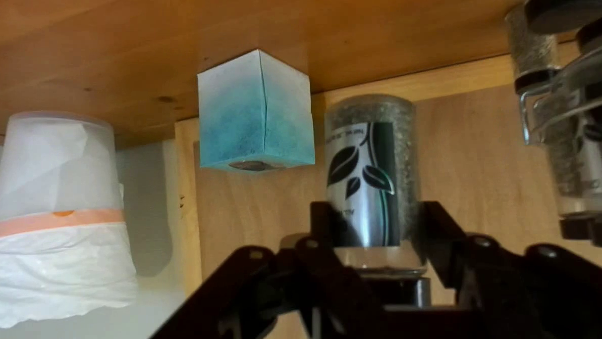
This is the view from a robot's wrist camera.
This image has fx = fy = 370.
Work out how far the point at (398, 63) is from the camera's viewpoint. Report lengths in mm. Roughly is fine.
505 millimetres

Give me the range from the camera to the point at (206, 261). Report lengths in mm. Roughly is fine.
646 millimetres

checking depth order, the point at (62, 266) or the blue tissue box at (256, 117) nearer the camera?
the blue tissue box at (256, 117)

